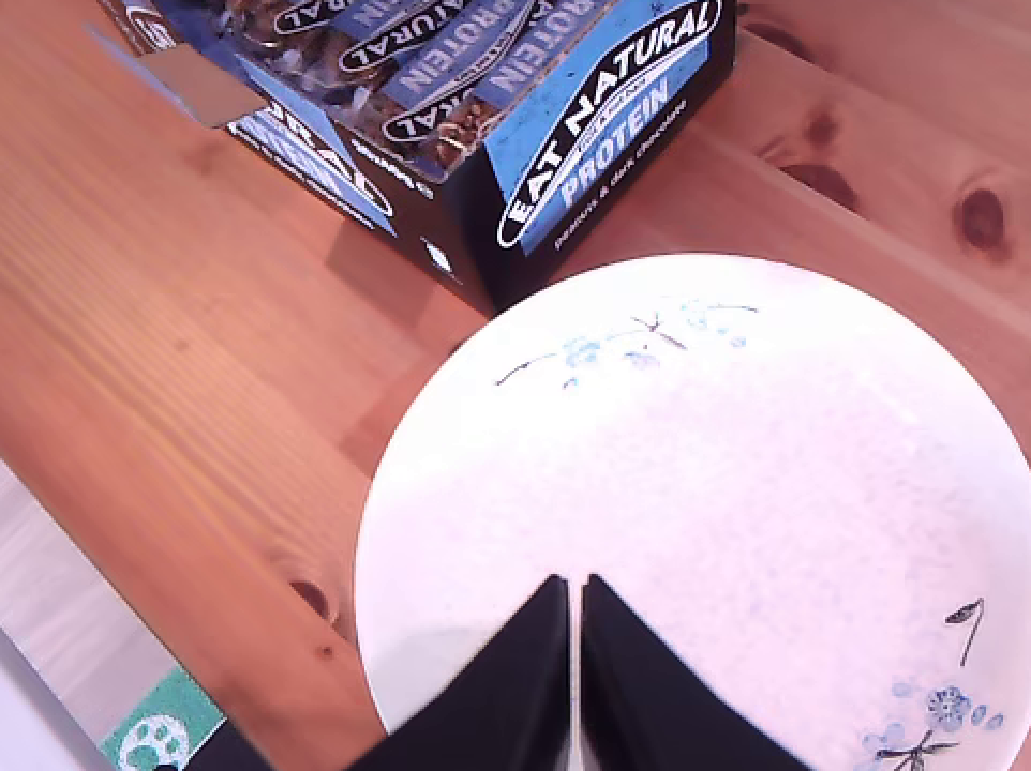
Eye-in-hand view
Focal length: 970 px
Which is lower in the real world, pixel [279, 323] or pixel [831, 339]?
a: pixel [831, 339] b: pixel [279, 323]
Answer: b
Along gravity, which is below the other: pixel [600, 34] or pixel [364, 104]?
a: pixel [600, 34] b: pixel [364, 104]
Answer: b
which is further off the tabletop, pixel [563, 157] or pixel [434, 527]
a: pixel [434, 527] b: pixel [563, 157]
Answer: b
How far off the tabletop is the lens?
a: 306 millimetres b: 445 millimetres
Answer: a
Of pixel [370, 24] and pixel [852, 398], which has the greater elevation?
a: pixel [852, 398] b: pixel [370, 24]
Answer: b
